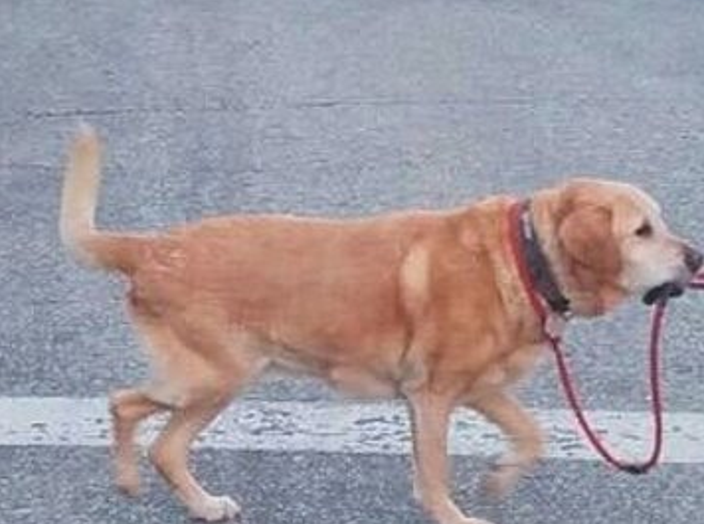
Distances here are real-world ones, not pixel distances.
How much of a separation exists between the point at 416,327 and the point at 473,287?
0.17m

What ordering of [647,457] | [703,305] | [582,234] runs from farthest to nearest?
[703,305] → [647,457] → [582,234]

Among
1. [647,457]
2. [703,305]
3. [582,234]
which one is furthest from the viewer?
[703,305]

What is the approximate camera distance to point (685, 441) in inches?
262

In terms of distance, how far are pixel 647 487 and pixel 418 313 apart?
3.28ft

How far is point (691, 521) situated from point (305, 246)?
4.10ft

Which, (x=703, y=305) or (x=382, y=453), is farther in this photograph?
(x=703, y=305)

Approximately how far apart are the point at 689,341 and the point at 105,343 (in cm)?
192

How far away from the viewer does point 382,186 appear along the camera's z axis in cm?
965

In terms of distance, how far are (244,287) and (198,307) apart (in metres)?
0.12

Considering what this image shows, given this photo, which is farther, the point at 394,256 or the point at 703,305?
the point at 703,305

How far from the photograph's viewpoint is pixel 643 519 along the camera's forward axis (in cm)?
607

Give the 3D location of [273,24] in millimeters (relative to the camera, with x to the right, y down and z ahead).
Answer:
(-469, -1423, 13885)

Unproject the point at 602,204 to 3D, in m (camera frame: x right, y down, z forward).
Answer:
(0.60, -0.14, 5.52)

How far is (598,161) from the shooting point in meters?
10.2

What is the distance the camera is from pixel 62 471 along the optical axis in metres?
6.40

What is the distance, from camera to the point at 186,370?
5.80m

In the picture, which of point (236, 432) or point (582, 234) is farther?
point (236, 432)

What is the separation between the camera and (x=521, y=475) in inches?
237

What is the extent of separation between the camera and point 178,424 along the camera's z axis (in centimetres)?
591

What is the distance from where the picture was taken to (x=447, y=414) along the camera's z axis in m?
5.73

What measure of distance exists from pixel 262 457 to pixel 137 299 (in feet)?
2.83

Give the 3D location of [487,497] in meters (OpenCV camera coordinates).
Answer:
(0.36, 0.62, 6.11)
